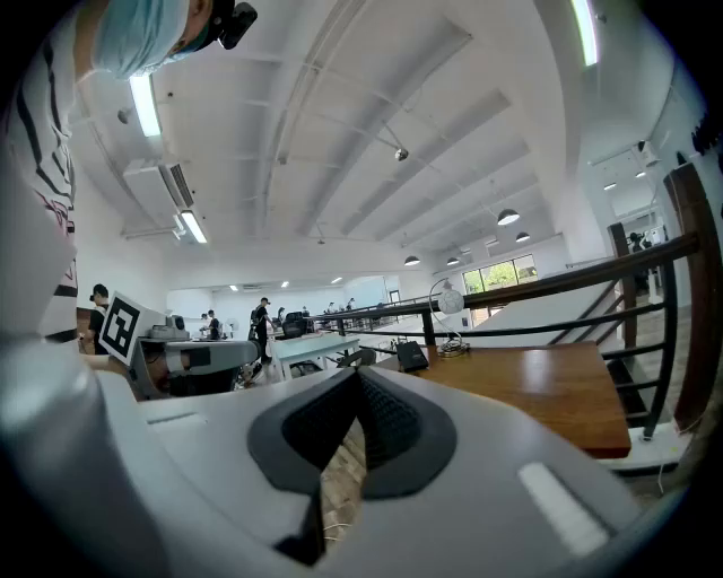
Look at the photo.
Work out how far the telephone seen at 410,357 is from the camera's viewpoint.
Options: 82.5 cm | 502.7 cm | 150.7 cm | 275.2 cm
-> 82.5 cm
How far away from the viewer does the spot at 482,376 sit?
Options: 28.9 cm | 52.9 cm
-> 52.9 cm
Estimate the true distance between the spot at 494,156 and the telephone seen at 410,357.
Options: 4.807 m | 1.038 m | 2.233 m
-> 4.807 m
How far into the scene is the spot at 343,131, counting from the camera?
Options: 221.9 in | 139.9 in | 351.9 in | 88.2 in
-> 88.2 in
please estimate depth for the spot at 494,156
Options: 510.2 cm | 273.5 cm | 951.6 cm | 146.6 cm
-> 273.5 cm
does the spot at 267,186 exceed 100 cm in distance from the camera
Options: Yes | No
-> Yes
